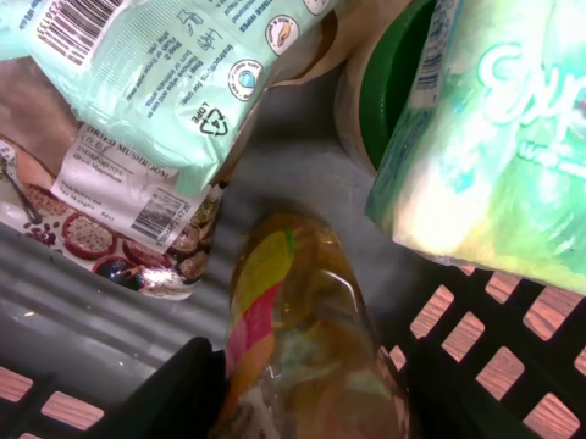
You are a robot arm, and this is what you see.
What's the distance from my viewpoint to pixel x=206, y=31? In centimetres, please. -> 12.5
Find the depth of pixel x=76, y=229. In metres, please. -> 0.170
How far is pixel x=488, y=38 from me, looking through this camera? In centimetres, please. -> 6.7
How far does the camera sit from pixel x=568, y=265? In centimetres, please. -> 7.8
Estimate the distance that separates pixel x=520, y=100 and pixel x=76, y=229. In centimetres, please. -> 16.8
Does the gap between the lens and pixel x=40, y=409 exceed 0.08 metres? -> yes
